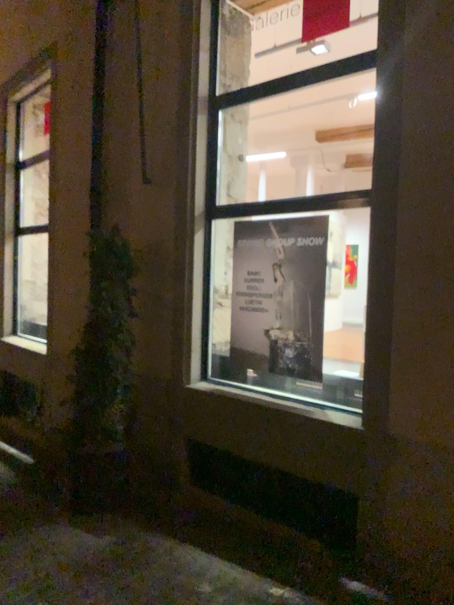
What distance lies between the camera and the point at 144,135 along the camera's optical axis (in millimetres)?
4289

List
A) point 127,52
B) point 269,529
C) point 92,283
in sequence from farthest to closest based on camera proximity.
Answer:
point 127,52, point 92,283, point 269,529

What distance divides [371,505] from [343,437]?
0.40 metres

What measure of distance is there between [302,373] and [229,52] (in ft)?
9.21

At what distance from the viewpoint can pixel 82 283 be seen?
4836mm

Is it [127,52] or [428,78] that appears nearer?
[428,78]

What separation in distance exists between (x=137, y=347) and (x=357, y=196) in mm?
2157

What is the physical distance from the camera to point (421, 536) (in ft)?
8.91

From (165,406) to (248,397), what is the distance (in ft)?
2.92

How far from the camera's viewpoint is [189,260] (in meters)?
3.98

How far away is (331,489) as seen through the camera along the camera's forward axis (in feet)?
10.7

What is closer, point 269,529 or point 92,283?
point 269,529

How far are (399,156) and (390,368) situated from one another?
117cm

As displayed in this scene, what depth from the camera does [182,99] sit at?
403 cm

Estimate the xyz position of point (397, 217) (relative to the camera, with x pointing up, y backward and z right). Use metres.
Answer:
(0.43, -2.79, 0.94)

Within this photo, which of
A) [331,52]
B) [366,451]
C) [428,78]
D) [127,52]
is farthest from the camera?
[127,52]

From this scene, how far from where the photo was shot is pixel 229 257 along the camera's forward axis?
4.36 meters

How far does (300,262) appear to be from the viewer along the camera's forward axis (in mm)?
3480

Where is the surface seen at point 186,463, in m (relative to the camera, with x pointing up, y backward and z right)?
(-1.34, -4.06, -0.31)

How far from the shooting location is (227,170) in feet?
14.4

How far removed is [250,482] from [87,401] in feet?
4.52

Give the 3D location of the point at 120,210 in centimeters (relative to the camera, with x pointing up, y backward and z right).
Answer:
(76, -452, -94)

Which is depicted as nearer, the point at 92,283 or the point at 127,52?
the point at 92,283
